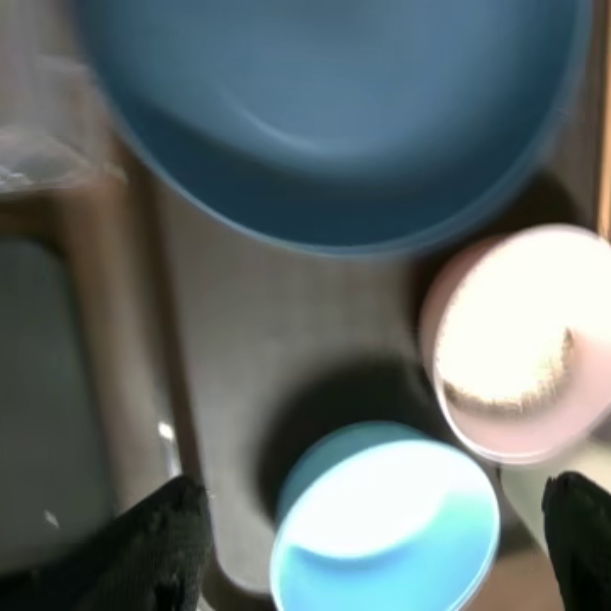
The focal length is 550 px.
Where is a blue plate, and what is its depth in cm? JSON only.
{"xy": [347, 119], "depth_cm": 26.0}
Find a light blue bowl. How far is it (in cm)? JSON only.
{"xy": [389, 511], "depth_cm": 31.7}
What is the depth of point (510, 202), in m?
0.302
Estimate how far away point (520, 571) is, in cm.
37.6
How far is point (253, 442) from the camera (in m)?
0.286
